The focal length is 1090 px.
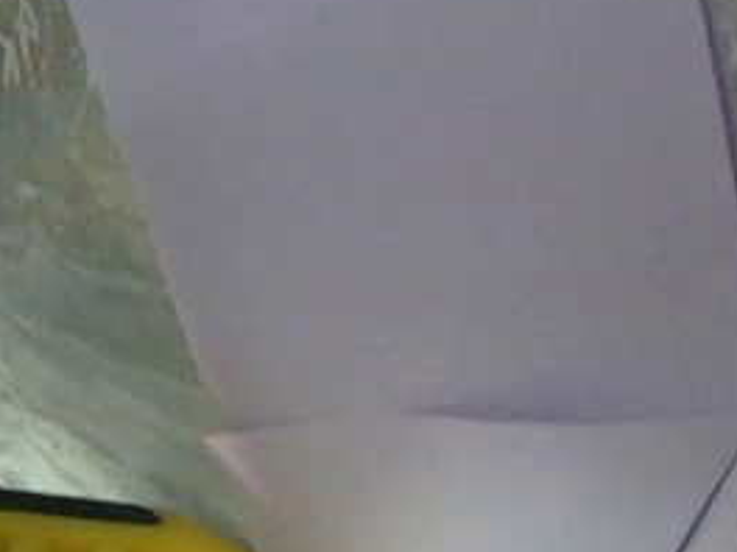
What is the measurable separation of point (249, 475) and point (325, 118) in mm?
61

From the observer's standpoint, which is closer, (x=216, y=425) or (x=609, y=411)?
(x=609, y=411)

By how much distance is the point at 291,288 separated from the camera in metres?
0.148

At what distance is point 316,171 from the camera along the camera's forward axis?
0.138 meters

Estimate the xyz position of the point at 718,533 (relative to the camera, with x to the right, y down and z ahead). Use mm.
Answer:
(33, 25, 101)

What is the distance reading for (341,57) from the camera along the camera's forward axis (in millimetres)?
128

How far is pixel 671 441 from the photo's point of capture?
103mm

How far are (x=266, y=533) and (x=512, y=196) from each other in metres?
0.078

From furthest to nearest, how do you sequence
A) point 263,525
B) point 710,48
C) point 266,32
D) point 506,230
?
1. point 263,525
2. point 266,32
3. point 506,230
4. point 710,48

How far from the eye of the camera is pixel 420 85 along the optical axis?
4.70 inches

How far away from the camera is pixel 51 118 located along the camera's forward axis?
192 millimetres

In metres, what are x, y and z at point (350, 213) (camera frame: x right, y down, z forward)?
(-0.002, -0.008, 0.134)

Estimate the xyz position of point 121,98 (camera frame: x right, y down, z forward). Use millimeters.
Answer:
(-37, -27, 171)

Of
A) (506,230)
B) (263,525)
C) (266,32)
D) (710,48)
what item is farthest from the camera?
(263,525)

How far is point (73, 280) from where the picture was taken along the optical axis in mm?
201

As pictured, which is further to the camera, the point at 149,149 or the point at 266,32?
the point at 149,149

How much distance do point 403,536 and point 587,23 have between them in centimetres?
7.2

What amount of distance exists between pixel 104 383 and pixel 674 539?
0.124m

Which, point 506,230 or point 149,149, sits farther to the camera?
point 149,149

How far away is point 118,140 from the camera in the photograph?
0.175m

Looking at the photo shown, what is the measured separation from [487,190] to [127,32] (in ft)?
0.245

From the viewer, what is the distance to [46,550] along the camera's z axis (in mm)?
160
